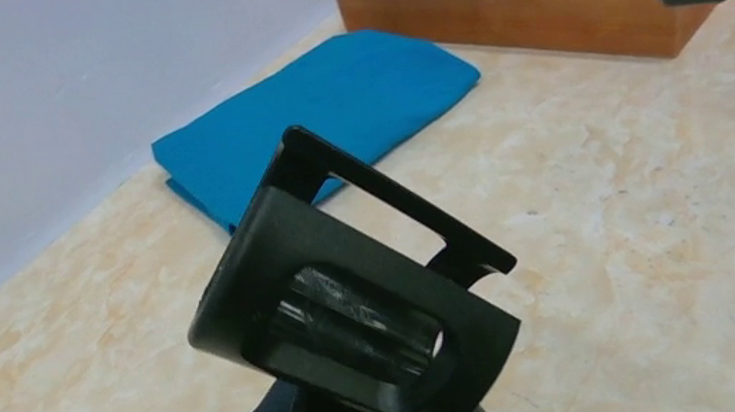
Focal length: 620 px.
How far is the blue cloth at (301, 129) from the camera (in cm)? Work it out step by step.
Actual size ≈ 25.2 cm
Opposite edges: (185, 198), (440, 48)
Size in the image = √((440 - 185)² + (198 - 48)²) = 296 px
Distance = focal length · actual size / size in the image = 620 · 25.2 / 296 = 52.8 cm
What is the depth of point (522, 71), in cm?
51.1
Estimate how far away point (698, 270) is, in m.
0.326
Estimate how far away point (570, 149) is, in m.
0.426
